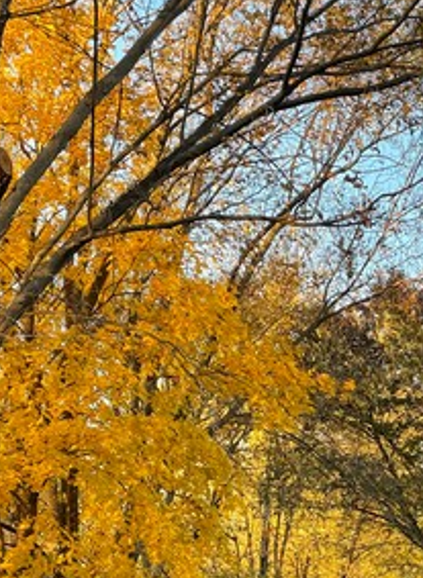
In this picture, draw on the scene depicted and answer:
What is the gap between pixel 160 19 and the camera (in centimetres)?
611

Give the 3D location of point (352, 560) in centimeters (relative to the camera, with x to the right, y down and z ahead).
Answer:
(399, 770, 2719)

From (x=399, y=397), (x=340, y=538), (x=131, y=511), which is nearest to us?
(x=131, y=511)

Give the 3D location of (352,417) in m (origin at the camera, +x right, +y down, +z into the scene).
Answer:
(2.78, 2.55, 19.16)

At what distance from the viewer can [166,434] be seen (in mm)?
8608

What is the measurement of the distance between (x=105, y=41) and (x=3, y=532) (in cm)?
519

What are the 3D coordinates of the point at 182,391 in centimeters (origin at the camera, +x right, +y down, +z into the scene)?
(-26, 95, 901)

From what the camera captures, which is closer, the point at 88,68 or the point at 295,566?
the point at 88,68

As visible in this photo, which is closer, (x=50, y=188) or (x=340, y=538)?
(x=50, y=188)

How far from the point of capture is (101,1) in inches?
292

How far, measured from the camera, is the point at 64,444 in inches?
346

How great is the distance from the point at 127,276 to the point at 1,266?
4.03ft

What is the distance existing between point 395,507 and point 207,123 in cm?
1512

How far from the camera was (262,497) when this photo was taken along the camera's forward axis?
60.1ft

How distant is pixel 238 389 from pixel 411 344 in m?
11.6

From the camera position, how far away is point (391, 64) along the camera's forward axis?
20.0 ft

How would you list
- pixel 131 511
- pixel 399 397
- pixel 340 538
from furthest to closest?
pixel 340 538, pixel 399 397, pixel 131 511

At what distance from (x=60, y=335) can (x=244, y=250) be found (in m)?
4.89

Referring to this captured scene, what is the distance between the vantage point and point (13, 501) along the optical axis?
32.1 ft

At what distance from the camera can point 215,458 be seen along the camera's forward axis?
8771 mm

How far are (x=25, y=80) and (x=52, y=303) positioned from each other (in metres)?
2.29

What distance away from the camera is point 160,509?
349 inches

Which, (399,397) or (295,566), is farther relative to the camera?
(295,566)
